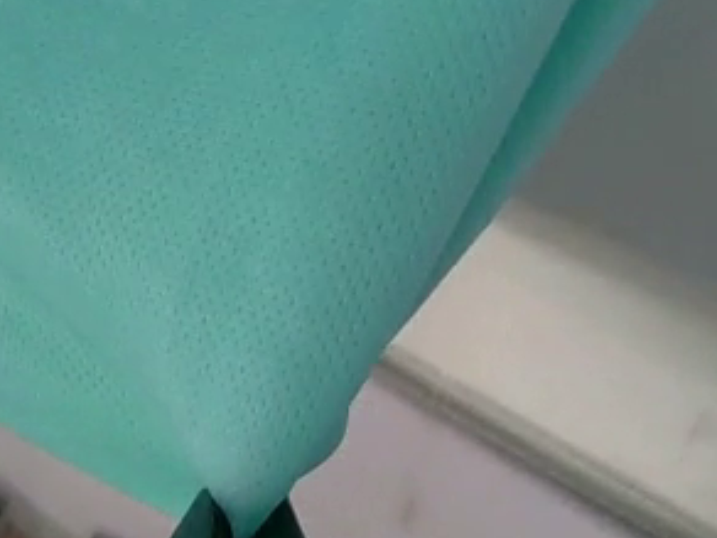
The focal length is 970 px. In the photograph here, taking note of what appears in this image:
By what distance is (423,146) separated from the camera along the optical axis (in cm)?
12.3

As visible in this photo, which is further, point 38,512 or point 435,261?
point 38,512

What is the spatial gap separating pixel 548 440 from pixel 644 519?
3.8cm

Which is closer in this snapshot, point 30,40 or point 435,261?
point 435,261

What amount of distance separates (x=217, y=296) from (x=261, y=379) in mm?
13

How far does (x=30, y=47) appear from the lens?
6.15 inches

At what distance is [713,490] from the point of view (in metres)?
0.274

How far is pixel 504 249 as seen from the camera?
0.265 metres

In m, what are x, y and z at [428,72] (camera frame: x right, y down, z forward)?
(0.008, -0.024, 0.125)

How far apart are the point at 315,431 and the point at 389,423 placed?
0.229 metres

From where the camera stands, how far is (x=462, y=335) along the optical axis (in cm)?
29.7

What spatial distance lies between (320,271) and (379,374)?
215mm

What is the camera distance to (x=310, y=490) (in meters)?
0.429

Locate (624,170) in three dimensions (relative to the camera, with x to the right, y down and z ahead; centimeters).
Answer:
(6.0, -2.2, 22.8)

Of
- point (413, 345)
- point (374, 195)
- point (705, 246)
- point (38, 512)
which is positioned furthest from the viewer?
point (38, 512)

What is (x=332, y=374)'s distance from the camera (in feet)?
0.402

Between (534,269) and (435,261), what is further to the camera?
(534,269)

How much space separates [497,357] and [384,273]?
178 millimetres

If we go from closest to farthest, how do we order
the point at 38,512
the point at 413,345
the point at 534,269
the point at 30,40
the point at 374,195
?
the point at 374,195 → the point at 30,40 → the point at 534,269 → the point at 413,345 → the point at 38,512

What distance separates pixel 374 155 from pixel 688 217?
125mm

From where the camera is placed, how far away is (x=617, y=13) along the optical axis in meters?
0.144

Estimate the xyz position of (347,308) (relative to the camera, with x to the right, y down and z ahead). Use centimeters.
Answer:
(-0.2, 0.5, 12.2)

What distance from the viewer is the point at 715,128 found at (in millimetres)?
209
